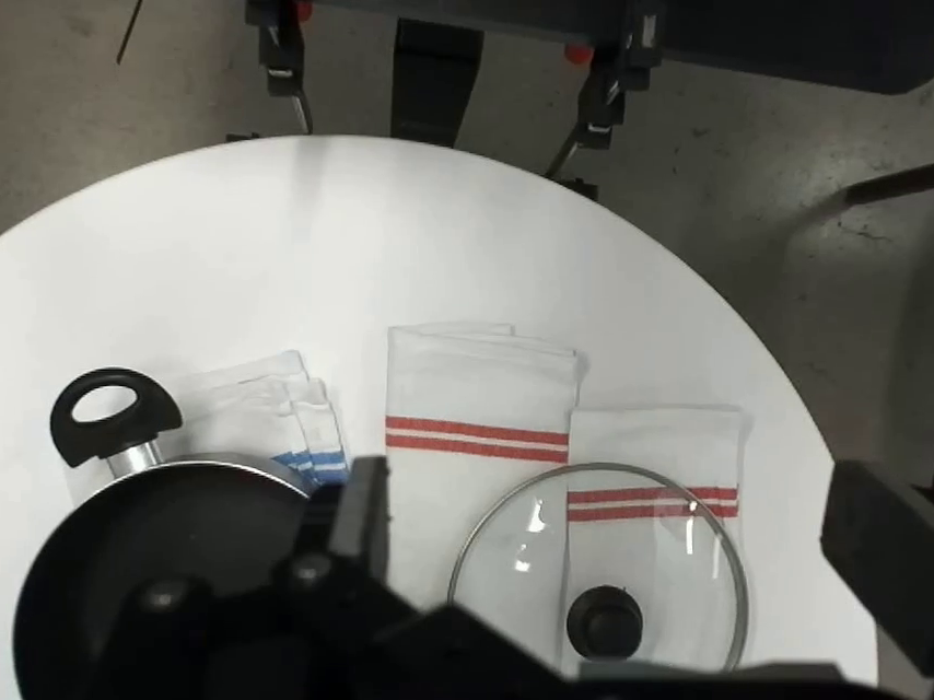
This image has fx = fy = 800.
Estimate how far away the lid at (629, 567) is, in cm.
66.6
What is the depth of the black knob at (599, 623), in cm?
62.9
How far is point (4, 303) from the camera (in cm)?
63.2
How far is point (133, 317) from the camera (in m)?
0.64
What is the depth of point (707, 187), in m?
1.50
